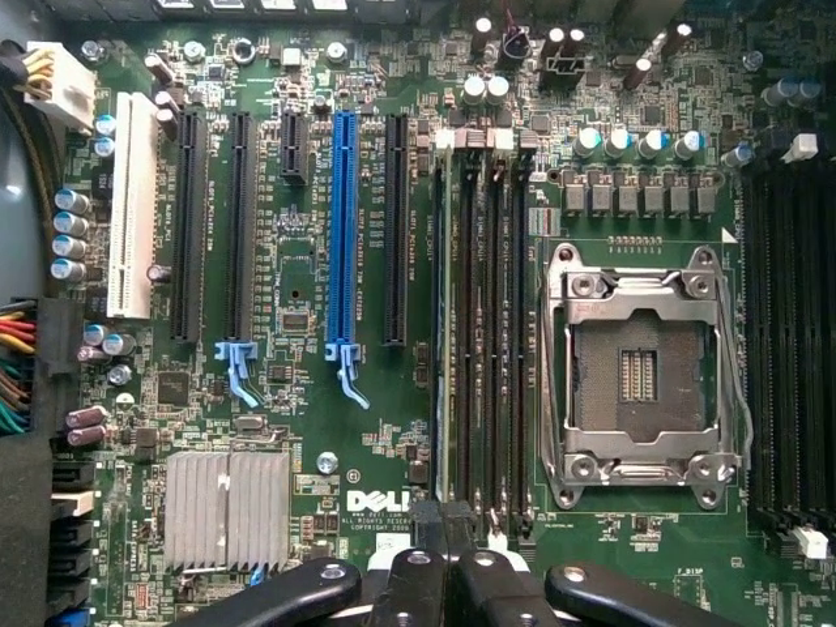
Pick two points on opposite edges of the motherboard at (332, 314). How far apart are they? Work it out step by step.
Physical size ≈ 26.2 cm
Opposite edges: (84, 314), (746, 314)
Size in the image = 746 − 84 = 662 px
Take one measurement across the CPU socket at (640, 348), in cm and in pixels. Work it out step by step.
Physical size ≈ 8.4 cm
Opposite edges: (640, 269), (640, 486)
Size in the image = 486 − 269 = 217 px
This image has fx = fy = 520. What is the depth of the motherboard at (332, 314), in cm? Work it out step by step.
Depth = focal length × physical size / size in the image = 520 × 26.2 / 662 = 20.6 cm
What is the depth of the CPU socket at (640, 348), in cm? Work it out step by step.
Depth = focal length × physical size / size in the image = 520 × 8.4 / 217 = 20.1 cm
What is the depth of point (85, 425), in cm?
19.3
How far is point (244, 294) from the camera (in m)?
0.20
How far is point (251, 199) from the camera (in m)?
0.20
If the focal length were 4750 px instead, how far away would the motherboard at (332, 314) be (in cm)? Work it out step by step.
Depth = focal length × physical size / size in the image = 4750 × 26.2 / 662 = 188.0 cm
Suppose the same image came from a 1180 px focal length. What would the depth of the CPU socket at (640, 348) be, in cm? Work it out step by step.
Depth = focal length × physical size / size in the image = 1180 × 8.4 / 217 = 45.7 cm
